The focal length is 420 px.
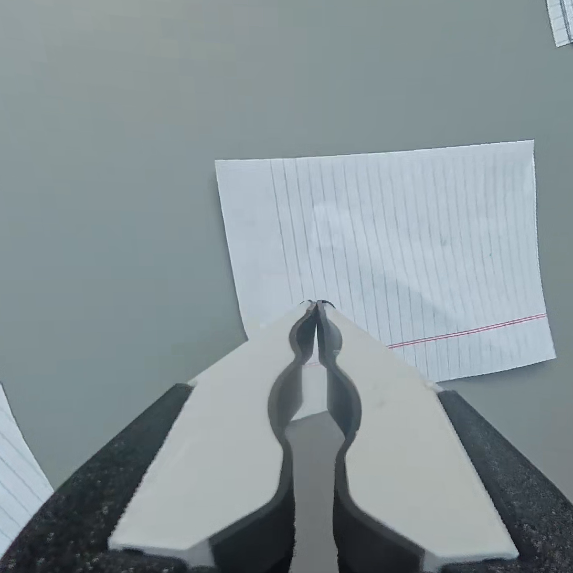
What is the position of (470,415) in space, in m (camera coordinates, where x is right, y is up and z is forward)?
(0.039, -0.028, 0.084)

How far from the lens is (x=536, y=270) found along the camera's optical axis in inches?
9.73

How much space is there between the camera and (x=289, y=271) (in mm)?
216

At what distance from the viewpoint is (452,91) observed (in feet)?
0.786

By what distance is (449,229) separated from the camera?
237 millimetres

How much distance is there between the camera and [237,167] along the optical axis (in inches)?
8.37

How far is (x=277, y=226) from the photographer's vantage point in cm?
21.5

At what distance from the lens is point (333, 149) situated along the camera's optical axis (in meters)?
0.224

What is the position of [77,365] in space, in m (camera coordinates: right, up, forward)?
(-0.092, -0.038, 0.193)

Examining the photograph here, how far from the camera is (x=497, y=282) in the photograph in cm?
24.2

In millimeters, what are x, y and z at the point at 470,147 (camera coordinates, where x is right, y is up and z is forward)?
(103, 74, 241)

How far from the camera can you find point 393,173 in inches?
9.08
